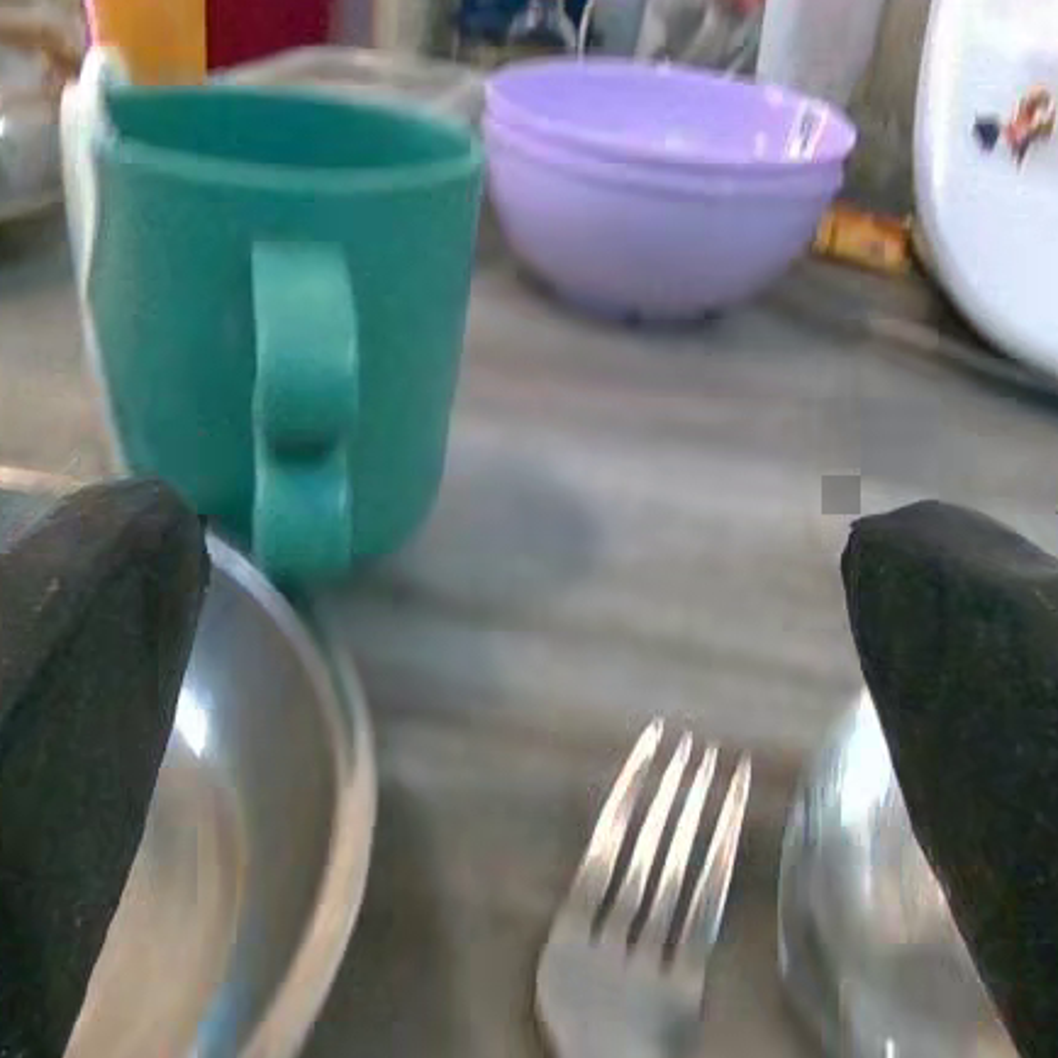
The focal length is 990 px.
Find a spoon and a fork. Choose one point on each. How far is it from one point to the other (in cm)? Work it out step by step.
Spoon: at (861, 954), depth ~ 14.3 cm
Fork: at (637, 954), depth ~ 14.4 cm
Gap across the image ~ 3.3 cm
Depth gap = 14.4 - 14.3 = 0.1 cm
Straight-line distance = sqrt(gap across the image**2 + depth gap**2) = sqrt(3.3**2 + 0.1**2) = 3.3 cm
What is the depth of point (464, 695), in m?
0.191
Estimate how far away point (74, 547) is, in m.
0.078
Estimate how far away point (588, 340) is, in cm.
35.2
